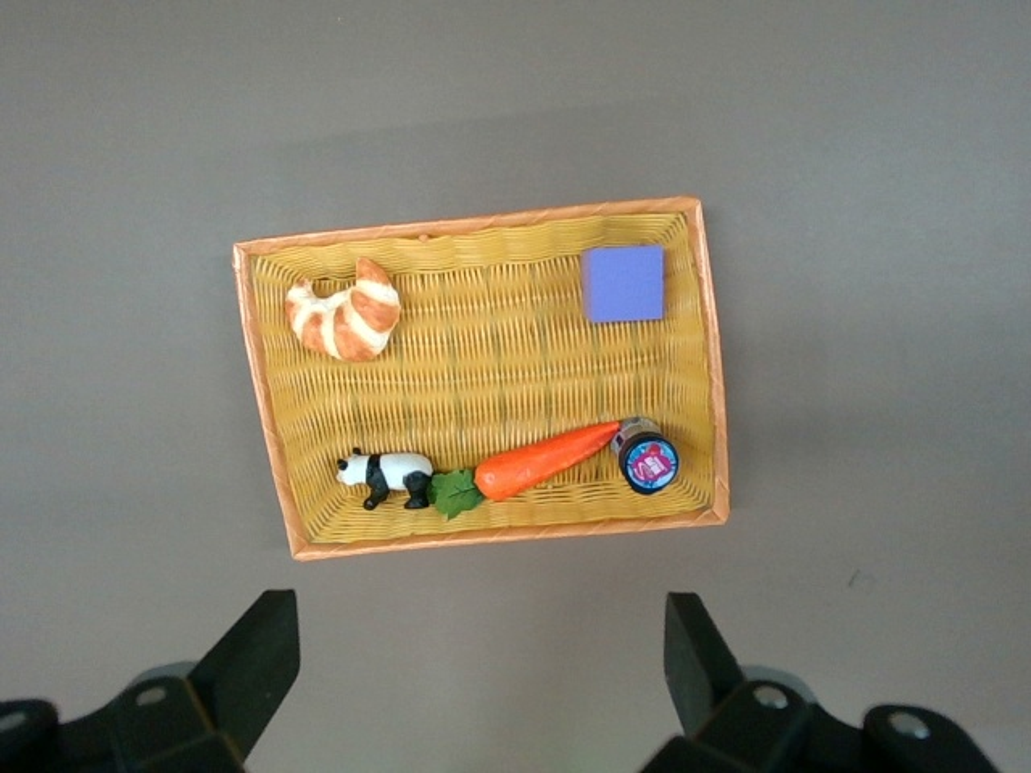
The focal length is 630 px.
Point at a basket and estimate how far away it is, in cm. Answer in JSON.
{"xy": [495, 363], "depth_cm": 59.0}
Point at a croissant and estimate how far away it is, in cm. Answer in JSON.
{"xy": [345, 326], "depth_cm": 54.0}
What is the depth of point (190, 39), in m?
0.557
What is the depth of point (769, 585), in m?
0.627
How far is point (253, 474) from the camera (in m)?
0.615
